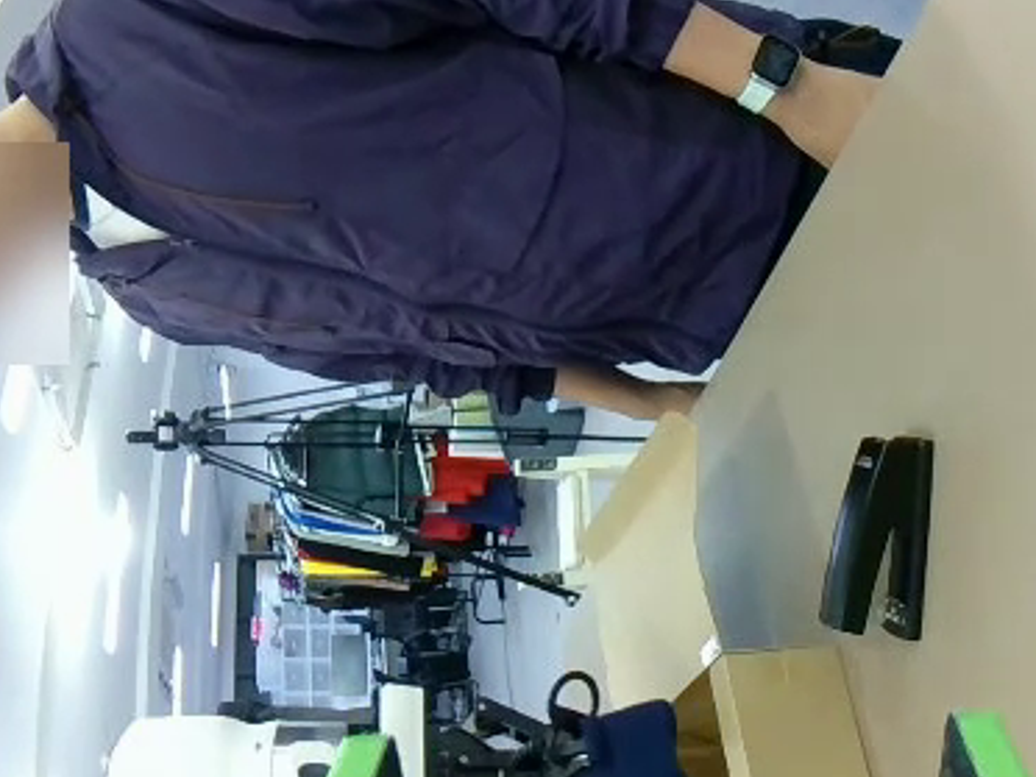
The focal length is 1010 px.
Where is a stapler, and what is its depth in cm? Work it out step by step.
Location: (878, 538)
Endpoints: (834, 532), (929, 540)
Size in pixels = sqrt((929 - 834)^2 + (540 - 532)^2) = 95 px
True size: about 5.6 cm
Distance = focal length * true size / size in pixels = 1010 * 5.6 / 95 = 59.5 cm
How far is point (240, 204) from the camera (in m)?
0.698
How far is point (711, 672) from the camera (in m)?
0.670
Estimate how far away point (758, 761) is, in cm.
60.3
